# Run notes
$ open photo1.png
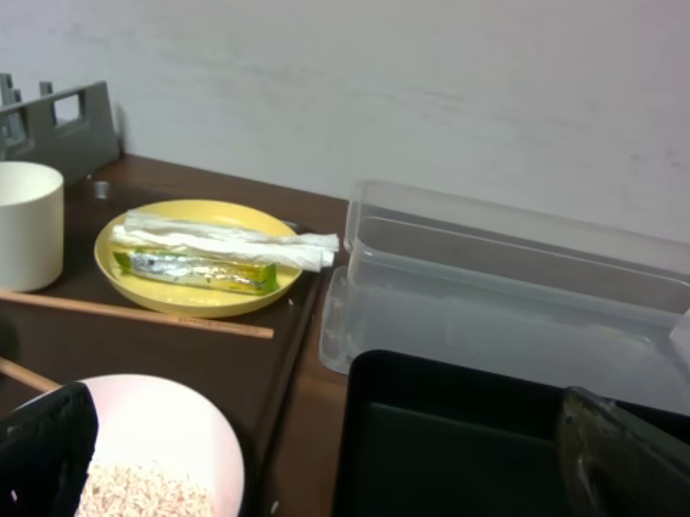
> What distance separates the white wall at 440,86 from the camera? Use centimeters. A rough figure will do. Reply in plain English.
Maybe 53 centimetres.
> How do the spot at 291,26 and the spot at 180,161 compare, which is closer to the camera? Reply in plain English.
It's the spot at 291,26.
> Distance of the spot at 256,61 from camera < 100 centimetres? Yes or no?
Yes
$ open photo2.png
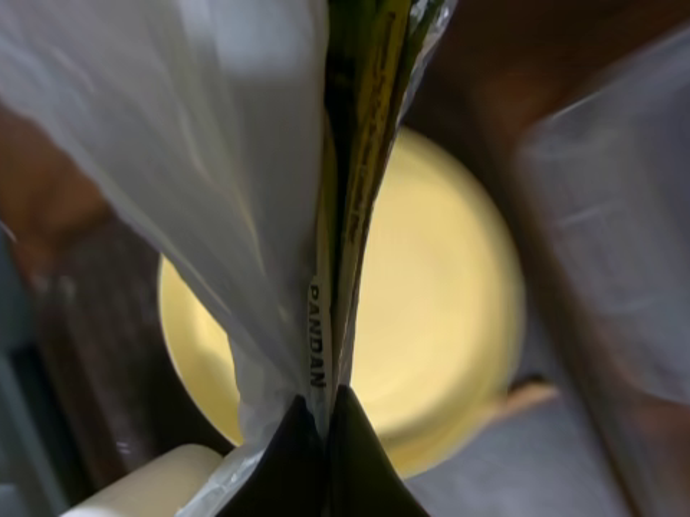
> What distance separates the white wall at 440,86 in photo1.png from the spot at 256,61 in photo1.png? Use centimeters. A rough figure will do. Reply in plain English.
Around 22 centimetres.
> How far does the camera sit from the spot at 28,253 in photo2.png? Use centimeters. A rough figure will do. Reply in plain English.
It's about 31 centimetres away.
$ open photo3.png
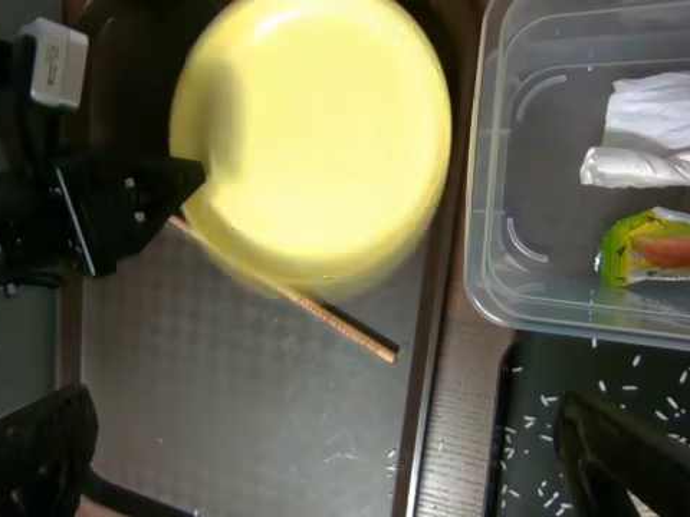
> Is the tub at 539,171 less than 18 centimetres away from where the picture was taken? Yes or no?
No
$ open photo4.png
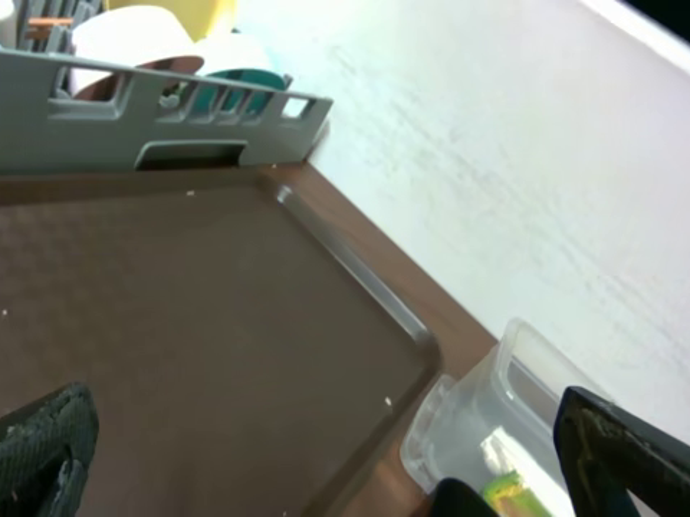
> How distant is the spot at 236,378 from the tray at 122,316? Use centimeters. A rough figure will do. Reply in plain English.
Best guess: 8 centimetres.
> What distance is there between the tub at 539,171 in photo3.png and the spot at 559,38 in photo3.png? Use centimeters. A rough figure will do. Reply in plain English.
My estimate is 7 centimetres.
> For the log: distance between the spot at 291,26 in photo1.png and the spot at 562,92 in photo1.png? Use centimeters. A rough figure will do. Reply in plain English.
31 centimetres
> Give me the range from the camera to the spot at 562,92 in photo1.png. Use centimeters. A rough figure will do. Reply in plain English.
About 52 centimetres from the camera.
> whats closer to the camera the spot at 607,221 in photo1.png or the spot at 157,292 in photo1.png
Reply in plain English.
The spot at 157,292 in photo1.png, by the look of it.
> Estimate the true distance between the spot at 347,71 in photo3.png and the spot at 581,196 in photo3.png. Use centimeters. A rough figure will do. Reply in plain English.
Best guess: 15 centimetres.
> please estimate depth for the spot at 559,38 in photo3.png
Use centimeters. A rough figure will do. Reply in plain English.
About 25 centimetres.
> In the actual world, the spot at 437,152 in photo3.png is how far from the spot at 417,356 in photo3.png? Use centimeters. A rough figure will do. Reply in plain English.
About 13 centimetres.
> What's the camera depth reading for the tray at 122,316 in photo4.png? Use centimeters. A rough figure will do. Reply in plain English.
Its depth is about 29 centimetres.
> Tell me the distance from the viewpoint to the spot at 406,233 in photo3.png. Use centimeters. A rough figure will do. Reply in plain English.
28 centimetres.
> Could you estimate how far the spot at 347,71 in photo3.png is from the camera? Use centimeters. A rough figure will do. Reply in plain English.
29 centimetres, roughly.
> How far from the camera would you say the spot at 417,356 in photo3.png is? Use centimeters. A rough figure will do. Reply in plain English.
Somewhere near 30 centimetres.
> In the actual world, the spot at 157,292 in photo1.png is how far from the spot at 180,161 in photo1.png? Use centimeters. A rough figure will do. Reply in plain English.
Estimated: 30 centimetres.
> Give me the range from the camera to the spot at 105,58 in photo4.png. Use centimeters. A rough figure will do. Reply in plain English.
Its depth is about 33 centimetres.
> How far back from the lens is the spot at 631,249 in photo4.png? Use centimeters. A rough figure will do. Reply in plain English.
53 centimetres from the camera.
